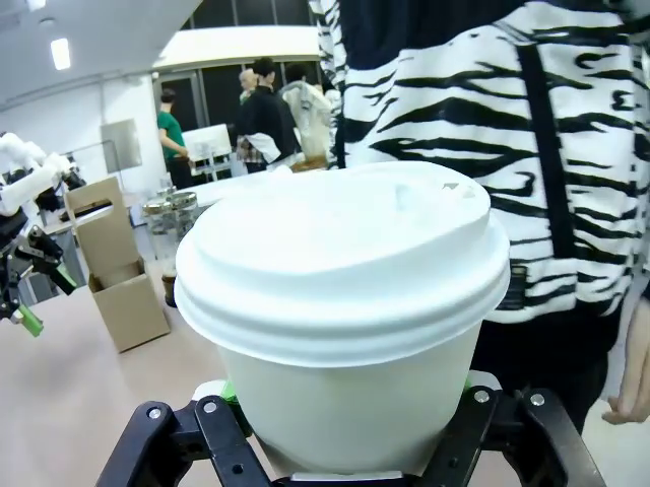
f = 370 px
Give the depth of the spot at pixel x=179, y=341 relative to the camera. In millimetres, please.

~463 mm

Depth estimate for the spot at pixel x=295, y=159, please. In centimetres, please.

~292.3 cm

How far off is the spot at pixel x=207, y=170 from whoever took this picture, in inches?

~191.7 in

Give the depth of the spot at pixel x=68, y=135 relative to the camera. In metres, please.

~4.671 m

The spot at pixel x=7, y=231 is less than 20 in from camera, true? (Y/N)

Y

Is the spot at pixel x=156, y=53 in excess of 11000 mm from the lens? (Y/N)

N

